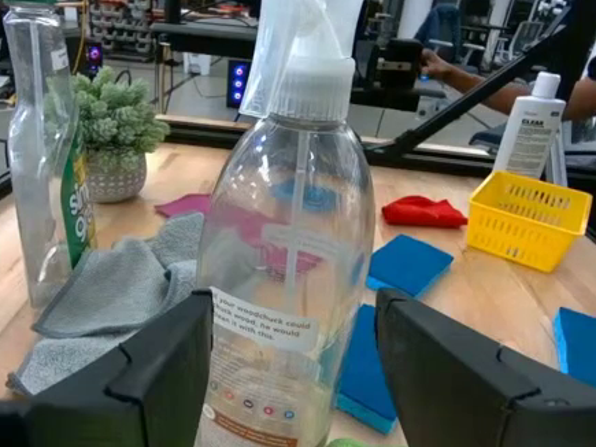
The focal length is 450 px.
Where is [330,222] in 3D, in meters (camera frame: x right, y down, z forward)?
(0.011, 0.000, 0.153)

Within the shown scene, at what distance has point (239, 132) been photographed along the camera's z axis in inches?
31.25

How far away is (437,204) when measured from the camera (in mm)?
596

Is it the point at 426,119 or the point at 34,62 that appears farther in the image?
the point at 426,119

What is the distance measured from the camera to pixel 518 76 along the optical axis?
70.7cm

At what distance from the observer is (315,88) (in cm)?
13.9

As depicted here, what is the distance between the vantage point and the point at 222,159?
70.0 centimetres

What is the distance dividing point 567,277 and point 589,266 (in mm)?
52

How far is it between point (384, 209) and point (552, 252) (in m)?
0.185

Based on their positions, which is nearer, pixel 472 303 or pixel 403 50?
pixel 472 303

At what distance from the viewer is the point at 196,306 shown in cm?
9.2

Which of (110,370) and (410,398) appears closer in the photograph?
(110,370)

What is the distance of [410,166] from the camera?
770 mm

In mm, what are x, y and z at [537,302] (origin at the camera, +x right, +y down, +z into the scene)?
(230, 76, 447)

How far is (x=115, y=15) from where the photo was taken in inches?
208.00

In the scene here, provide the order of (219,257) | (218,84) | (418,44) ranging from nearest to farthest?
1. (219,257)
2. (418,44)
3. (218,84)

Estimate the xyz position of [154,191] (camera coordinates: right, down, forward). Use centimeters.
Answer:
(-18.8, -4.2, 56.3)

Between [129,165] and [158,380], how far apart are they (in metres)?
0.450

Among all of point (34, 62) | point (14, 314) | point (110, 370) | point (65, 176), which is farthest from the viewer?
point (14, 314)

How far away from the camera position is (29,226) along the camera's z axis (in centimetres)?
29.4

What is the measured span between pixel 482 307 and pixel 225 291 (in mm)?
335

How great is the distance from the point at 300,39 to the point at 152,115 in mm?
418

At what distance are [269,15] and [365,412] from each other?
242mm
